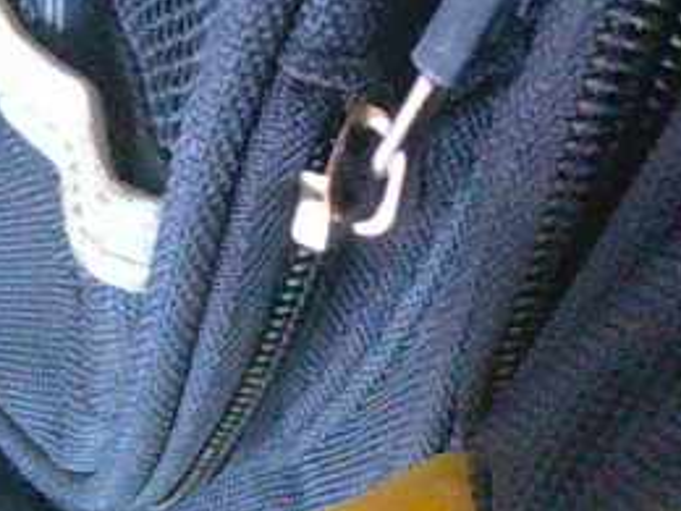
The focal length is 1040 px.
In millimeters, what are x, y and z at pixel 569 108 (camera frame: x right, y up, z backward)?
(17, 11, -75)

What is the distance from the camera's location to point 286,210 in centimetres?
9.5

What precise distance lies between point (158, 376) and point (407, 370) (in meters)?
0.027

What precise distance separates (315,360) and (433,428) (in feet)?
0.048

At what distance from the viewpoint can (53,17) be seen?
0.351ft

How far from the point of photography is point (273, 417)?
122 mm

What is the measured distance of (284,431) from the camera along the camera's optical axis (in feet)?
0.402

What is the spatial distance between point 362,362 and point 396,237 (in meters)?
0.017

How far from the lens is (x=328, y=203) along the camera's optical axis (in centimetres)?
9.3

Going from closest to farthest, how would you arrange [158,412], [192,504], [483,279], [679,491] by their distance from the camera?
[679,491], [483,279], [158,412], [192,504]

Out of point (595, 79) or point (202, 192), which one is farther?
point (202, 192)

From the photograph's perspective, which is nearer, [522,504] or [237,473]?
[522,504]

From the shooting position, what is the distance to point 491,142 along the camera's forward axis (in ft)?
0.282

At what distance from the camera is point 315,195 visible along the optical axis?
0.093m

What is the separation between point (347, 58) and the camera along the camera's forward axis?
0.084m

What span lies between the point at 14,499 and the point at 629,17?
0.565 feet

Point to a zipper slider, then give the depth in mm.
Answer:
(341,176), 91 mm

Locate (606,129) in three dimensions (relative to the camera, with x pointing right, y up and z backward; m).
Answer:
(0.020, 0.009, -0.076)
